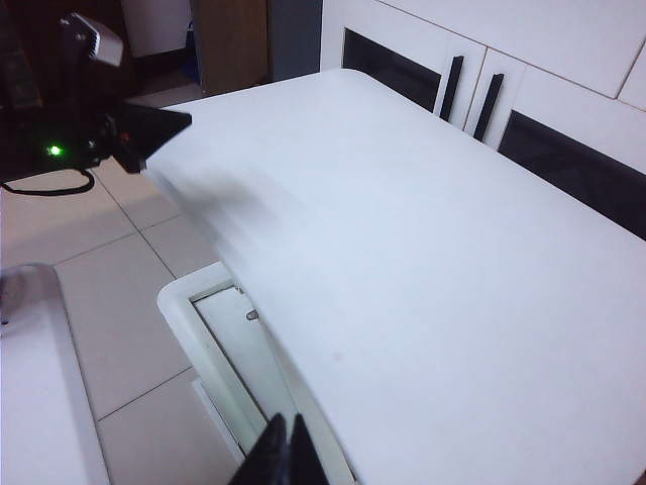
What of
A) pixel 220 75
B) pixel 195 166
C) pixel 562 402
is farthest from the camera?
pixel 220 75

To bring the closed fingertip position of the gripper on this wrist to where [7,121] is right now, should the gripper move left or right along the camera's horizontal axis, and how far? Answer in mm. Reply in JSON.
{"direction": "left", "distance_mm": 257}

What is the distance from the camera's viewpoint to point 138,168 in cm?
41.5

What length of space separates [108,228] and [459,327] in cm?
152.0

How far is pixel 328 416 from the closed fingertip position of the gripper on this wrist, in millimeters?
296

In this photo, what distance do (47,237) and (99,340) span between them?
52.0cm

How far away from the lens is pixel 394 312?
0.453 m

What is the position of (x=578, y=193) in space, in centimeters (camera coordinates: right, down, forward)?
(35.8, -6.8, 66.2)

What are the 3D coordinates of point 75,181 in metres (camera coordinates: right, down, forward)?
(-1.001, -0.235, 1.820)

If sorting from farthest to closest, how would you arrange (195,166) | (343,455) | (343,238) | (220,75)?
(220,75) → (195,166) → (343,238) → (343,455)

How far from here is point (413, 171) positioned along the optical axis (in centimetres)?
63.8

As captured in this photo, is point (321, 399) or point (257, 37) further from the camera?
point (257, 37)

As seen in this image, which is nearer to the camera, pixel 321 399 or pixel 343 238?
pixel 321 399

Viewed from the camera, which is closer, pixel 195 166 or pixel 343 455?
pixel 343 455

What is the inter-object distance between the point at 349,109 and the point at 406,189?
8.80 inches

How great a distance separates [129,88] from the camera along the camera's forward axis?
238.6 centimetres

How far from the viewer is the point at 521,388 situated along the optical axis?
0.402 m

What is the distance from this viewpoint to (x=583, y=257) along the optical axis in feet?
1.748

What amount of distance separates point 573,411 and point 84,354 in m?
1.265

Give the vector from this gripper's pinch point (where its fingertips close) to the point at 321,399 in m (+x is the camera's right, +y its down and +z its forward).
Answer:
(0.003, 0.094, 0.286)

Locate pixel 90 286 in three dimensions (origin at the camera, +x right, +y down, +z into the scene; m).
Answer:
(-0.751, 0.143, 1.453)

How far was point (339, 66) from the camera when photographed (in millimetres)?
971

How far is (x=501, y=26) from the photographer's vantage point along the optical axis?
65.7 centimetres

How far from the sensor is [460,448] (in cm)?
35.9

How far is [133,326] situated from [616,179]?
125.0 cm

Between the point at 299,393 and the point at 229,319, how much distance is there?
52.4 centimetres

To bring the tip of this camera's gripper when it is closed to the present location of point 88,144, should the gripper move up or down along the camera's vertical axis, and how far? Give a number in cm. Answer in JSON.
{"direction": "up", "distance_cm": 12.4}
